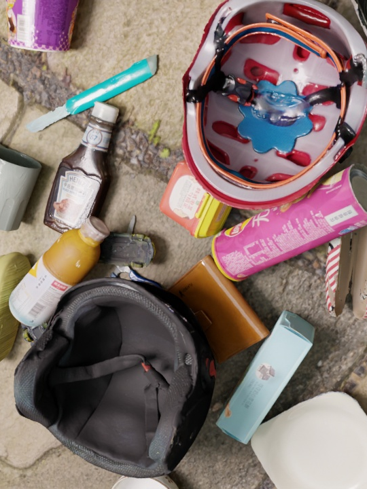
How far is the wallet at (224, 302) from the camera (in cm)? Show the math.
Endpoints: (187, 271), (245, 349)
Physical span ≈ 13.3 cm
Apparent span = √((245 - 187)² + (349 - 271)²) = 97 px
Focal length ≈ 620 px
Distance from the camera = focal length × physical span / apparent span = 620 × 13.3 / 97 = 85.0 cm
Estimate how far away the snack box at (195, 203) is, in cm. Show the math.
Endpoints: (169, 179), (220, 230)
Physical span ≈ 9.6 cm
Apparent span = √((220 - 169)² + (230 - 179)²) = 72 px
Distance from the camera = focal length × physical span / apparent span = 620 × 9.6 / 72 = 82.7 cm
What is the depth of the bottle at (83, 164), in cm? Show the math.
Endpoints: (104, 102), (61, 233)
Physical span ≈ 19.8 cm
Apparent span = √((104 - 61)² + (233 - 102)²) = 138 px
Distance from the camera = focal length × physical span / apparent span = 620 × 19.8 / 138 = 89.0 cm
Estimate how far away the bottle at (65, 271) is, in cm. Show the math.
Endpoints: (101, 220), (17, 320)
Physical span ≈ 18.5 cm
Apparent span = √((101 - 17)² + (320 - 220)²) = 131 px
Distance from the camera = focal length × physical span / apparent span = 620 × 18.5 / 131 = 87.6 cm
